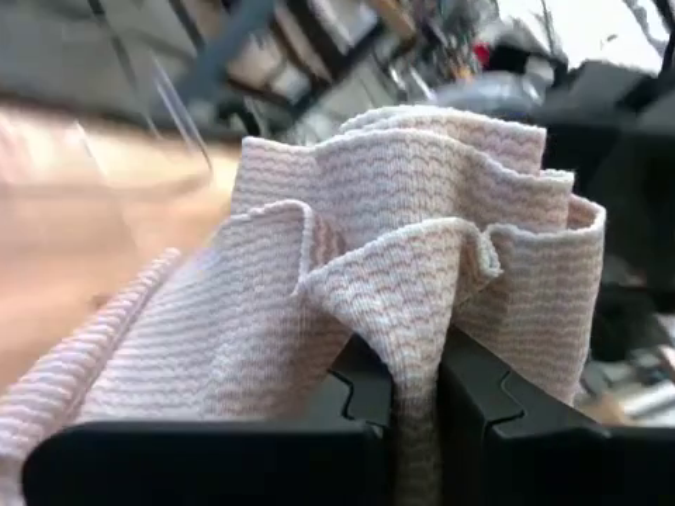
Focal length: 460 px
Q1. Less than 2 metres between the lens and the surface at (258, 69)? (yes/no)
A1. Yes

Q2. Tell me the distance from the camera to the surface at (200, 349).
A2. 0.102 metres

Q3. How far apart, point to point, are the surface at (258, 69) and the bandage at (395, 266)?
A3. 1.766 metres

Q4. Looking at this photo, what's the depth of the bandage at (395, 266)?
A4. 0.080 metres

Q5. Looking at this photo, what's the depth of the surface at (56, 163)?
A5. 0.413 metres

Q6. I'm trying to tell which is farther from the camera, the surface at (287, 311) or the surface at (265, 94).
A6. The surface at (265, 94)

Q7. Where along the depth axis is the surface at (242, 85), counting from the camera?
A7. 1.619 metres

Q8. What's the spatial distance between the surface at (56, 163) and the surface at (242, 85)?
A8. 1.313 metres

